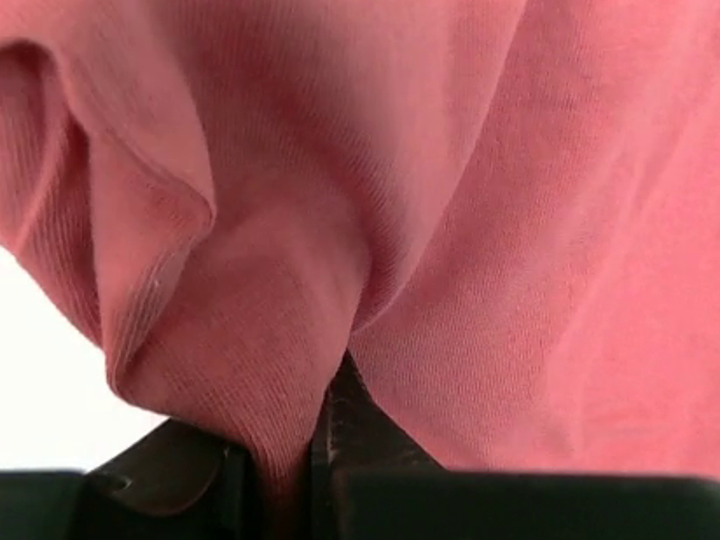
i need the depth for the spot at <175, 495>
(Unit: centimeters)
6.8 centimetres.
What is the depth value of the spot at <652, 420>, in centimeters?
20.7 centimetres.
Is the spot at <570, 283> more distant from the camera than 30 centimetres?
No.
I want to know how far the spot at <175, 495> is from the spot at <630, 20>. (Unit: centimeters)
14.2 centimetres.
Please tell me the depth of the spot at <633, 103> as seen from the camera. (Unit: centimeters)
16.6 centimetres.
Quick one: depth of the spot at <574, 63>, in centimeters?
15.9 centimetres.
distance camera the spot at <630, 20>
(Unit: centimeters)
15.6 centimetres.
